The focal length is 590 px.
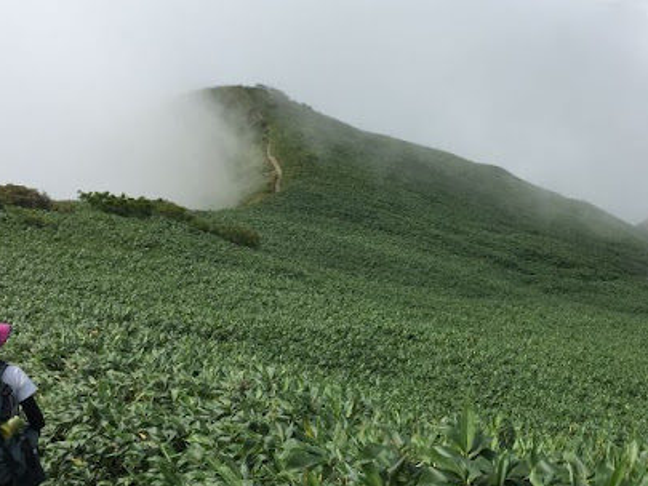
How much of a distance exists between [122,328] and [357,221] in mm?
43687

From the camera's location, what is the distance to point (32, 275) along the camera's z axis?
1980 cm

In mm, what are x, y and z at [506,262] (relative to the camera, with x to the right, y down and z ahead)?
(17026, 1879, 53936)

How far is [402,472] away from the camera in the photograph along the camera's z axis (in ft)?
12.1

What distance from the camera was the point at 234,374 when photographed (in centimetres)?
803

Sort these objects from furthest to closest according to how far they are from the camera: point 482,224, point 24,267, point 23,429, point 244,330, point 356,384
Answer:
point 482,224, point 24,267, point 244,330, point 356,384, point 23,429

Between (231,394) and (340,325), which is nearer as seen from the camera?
(231,394)

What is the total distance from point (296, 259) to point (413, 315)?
13235 millimetres

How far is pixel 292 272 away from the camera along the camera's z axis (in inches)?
1230

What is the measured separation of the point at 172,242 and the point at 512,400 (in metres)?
20.9

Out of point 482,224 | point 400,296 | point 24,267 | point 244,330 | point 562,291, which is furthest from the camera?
point 482,224

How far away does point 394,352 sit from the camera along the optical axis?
1826 cm

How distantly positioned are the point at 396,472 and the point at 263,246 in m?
36.9

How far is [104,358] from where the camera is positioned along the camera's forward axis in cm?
936

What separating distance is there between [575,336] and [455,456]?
29.0m

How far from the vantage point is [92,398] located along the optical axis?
7.74m

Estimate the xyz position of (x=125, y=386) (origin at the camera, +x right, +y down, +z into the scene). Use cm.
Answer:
(-267, 195, 813)

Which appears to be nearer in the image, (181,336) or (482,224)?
(181,336)

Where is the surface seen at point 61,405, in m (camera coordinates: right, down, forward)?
(-3.48, 2.17, 8.05)

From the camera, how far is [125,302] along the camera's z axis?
1786 cm

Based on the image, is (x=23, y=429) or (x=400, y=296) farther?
(x=400, y=296)

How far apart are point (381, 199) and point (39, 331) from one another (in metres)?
54.3

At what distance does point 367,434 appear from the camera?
5.29 metres
